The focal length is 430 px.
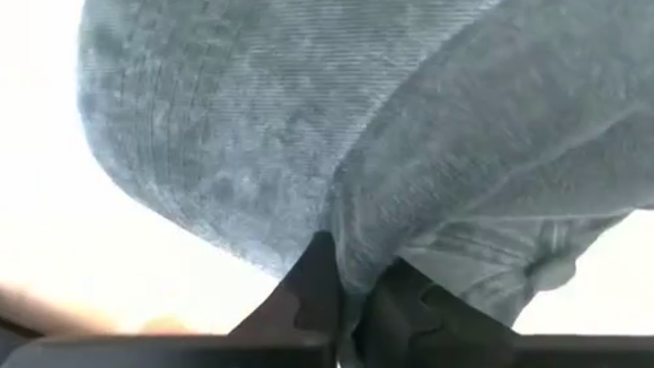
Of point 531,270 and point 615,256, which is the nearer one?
point 531,270

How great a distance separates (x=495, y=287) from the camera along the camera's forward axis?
0.446 ft

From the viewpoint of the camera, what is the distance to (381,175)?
3.79 inches

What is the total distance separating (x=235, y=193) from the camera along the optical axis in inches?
5.40

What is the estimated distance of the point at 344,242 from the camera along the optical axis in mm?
96

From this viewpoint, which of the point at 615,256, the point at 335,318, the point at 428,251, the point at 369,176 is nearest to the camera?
the point at 335,318

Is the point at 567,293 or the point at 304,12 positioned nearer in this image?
the point at 304,12

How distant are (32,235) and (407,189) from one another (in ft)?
0.576

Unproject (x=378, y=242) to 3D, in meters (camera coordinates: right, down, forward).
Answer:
(0.011, 0.012, 0.090)

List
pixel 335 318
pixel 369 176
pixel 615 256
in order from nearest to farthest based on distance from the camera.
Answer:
pixel 335 318, pixel 369 176, pixel 615 256

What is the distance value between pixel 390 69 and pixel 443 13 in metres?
0.018

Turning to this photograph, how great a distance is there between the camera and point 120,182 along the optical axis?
14.9 cm

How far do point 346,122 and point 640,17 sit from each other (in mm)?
70

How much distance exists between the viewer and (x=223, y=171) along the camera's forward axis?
135 mm

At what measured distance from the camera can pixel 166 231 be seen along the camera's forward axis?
18.2cm

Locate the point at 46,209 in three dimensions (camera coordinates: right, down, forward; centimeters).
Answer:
(-12.0, 1.1, 17.5)

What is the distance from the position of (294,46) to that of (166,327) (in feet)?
0.540

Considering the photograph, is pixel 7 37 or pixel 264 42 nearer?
pixel 264 42

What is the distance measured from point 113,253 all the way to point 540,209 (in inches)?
6.75

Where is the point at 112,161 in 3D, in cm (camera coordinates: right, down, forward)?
(-7.5, -0.8, 14.4)

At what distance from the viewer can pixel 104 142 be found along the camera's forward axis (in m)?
0.141

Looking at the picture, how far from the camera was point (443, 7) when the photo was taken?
105mm

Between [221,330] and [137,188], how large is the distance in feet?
0.329
